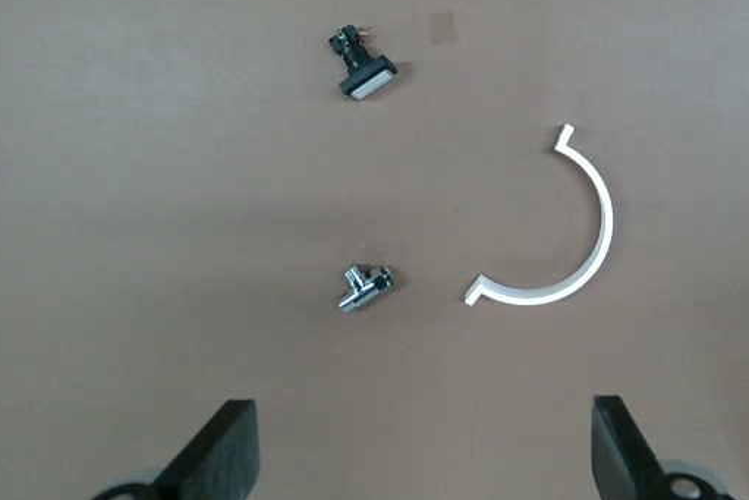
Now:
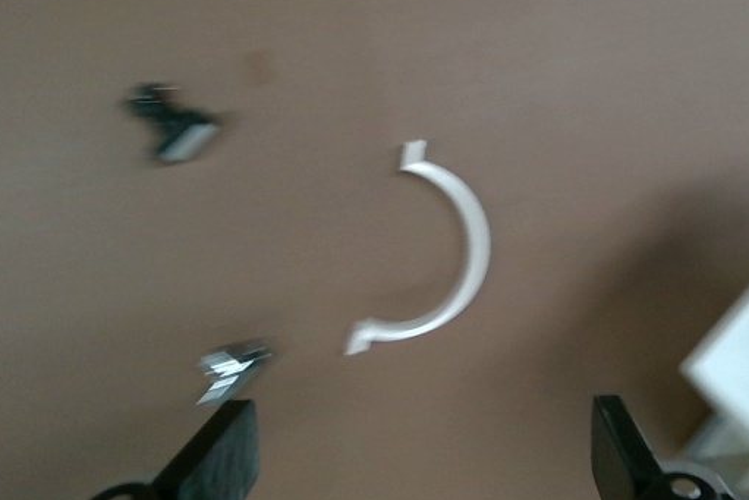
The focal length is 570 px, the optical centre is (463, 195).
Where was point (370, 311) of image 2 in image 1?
[489, 270]
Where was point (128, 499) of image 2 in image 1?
on the gripper
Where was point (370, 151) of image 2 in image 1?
[524, 125]
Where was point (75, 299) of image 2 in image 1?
[257, 194]
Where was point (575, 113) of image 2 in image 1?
[742, 132]
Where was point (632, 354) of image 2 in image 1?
[736, 387]
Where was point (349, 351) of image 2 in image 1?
[462, 300]
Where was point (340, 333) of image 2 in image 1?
[458, 282]
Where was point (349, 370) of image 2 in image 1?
[458, 317]
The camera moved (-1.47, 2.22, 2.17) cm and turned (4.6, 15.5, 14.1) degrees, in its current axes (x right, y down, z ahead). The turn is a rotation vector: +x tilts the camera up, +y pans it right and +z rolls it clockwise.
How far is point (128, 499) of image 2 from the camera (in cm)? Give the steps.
In image 1: it moves with the camera, so can't triangulate
Estimated depth ≈ 10.3 cm
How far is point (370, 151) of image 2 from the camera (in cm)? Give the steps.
In image 1: (524, 125)
Lens distortion: small
Without the rotation = (524, 125) rotated by (-4.6, -15.5, -14.1) degrees = (357, 177)
Shift in y = 177 − 151 = 26 px
Pixels from centre = 177 − 195 = -18 px
Depth = (focal length × move down − pixels from centre × move ahead) / shift = (570 × 2.22 − (-18) × 2.17) / 26 = (1265.4 − (-39.06)) / 26 = 1304.46 / 26 = 50.2 cm
